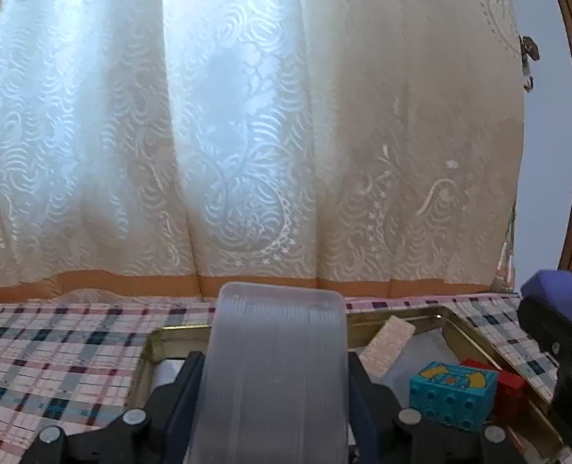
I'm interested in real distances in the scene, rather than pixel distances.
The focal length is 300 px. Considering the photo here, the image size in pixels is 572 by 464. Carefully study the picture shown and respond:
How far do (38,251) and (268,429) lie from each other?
41.2 cm

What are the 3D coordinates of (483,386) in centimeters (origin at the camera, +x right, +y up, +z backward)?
(13.9, -9.8, -15.4)

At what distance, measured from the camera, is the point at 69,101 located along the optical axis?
0.295 meters

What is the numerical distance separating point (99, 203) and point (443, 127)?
42.4 centimetres

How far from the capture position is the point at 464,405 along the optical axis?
0.495ft

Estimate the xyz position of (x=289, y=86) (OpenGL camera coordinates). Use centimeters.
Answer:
(0.5, 15.2, -28.8)

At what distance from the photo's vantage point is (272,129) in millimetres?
302

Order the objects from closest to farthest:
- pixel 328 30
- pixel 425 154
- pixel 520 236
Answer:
pixel 328 30, pixel 425 154, pixel 520 236

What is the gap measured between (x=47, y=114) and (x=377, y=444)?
45.5cm

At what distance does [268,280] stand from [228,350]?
0.272 meters

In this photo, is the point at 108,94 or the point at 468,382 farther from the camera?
the point at 108,94

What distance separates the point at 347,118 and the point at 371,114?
2.8 centimetres

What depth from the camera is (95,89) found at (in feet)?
0.895

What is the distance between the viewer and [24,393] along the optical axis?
171 mm

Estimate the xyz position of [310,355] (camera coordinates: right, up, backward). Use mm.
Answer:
(9, -44, -102)

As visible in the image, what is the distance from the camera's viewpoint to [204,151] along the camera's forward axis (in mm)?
311

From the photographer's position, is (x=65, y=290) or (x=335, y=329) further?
(x=65, y=290)

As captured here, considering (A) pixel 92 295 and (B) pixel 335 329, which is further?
(A) pixel 92 295

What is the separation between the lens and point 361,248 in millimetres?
370

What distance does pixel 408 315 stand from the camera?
27.3cm

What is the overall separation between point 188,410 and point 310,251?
29.2 cm

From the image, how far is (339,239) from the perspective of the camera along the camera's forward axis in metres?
0.366

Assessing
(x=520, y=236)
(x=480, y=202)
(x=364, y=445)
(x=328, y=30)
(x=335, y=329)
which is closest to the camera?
(x=364, y=445)
